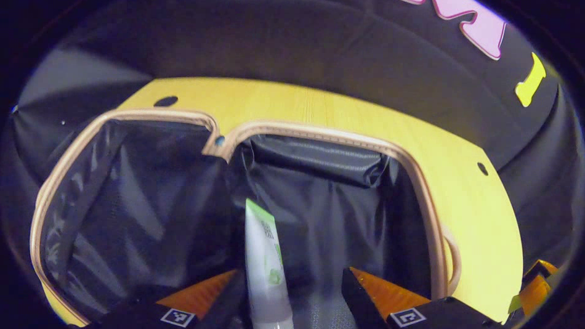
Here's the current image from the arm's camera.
In the depth comparison of the spot at pixel x=334, y=122 and the spot at pixel x=449, y=133, the closer one is the spot at pixel x=334, y=122.
Along the camera's viewing axis, the spot at pixel x=338, y=190 is 26.4 cm out.
From where the picture was taken, the spot at pixel x=338, y=198 is about 25.6 cm away.
